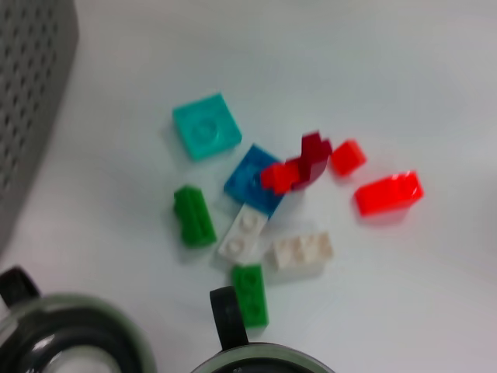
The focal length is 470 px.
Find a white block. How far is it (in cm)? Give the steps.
Location: (238, 242)
Endpoints: (230, 260), (257, 211)
Size in pixels = sqrt((257 - 230)**2 + (260 - 211)**2) = 56 px
Physical size ~ 3.1 cm
Distance from the camera = focal length * physical size / size in pixels = 470 * 3.1 / 56 = 26.0 cm
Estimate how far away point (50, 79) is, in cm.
24.4
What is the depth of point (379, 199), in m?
0.270
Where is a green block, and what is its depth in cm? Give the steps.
Location: (247, 279)
Endpoints: (246, 267), (254, 327)
Size in pixels = sqrt((254 - 246)**2 + (327 - 267)**2) = 61 px
Physical size ~ 3.0 cm
Distance from the camera = focal length * physical size / size in pixels = 470 * 3.0 / 61 = 23.1 cm
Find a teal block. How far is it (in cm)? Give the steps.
Location: (207, 128)
Endpoints: (197, 101), (217, 152)
Size in pixels = sqrt((217 - 197)**2 + (152 - 101)**2) = 55 px
Physical size ~ 3.4 cm
Distance from the camera = focal length * physical size / size in pixels = 470 * 3.4 / 55 = 29.1 cm
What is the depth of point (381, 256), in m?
0.270
